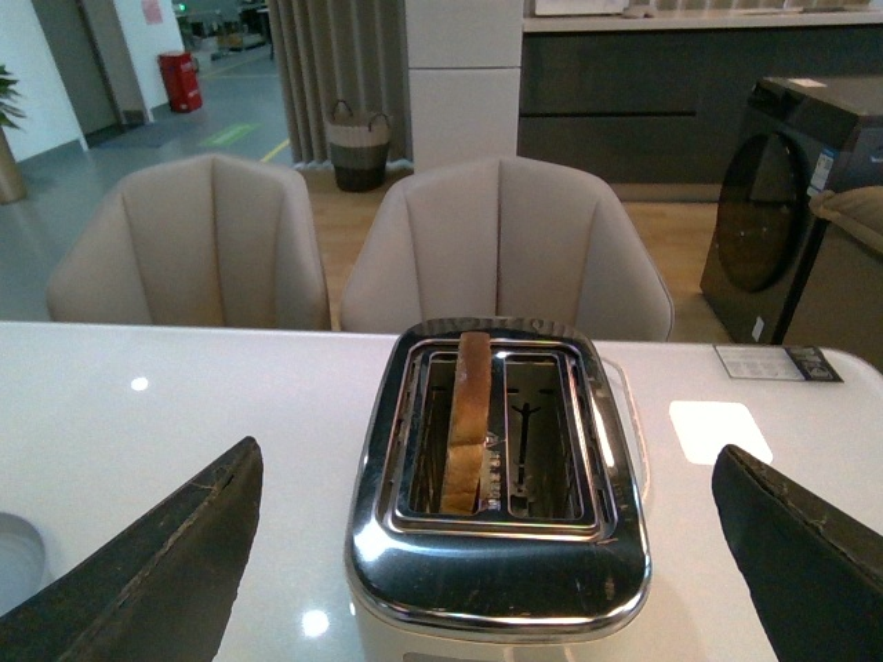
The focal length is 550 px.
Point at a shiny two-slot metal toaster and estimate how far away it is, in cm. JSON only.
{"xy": [531, 575], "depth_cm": 25.0}
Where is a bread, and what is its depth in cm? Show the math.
Position in the image: (467, 428)
Opposite edges: (450, 421), (486, 425)
Apparent size = √((486 − 450)² + (425 − 421)²) = 36 px
Physical size ≈ 1.9 cm
Depth = focal length × physical size / apparent size = 550 × 1.9 / 36 = 29.0 cm
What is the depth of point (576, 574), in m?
0.250
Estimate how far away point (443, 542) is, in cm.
26.5
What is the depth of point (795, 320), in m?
1.701
